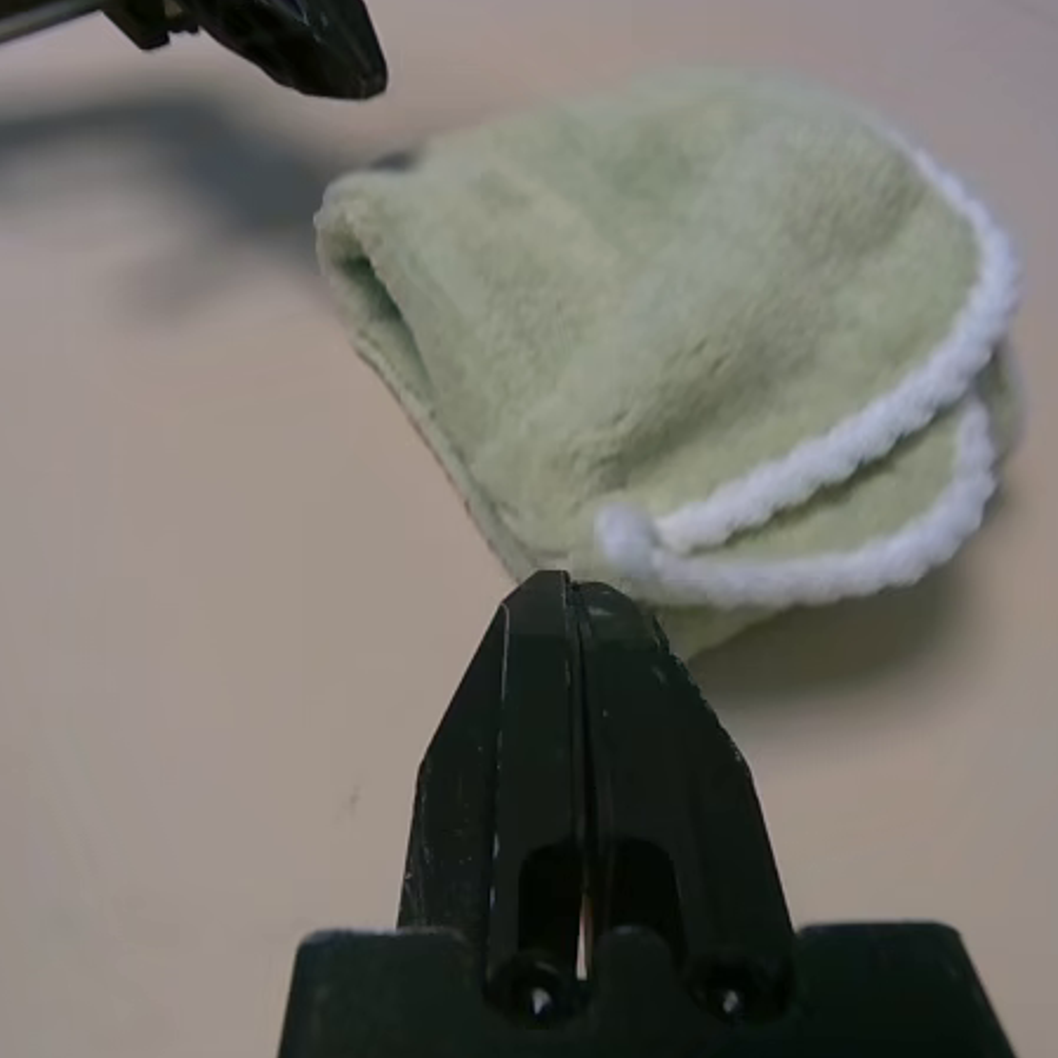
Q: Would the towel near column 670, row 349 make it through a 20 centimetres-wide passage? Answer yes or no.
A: Yes
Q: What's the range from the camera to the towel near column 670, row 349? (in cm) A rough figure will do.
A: 19 centimetres
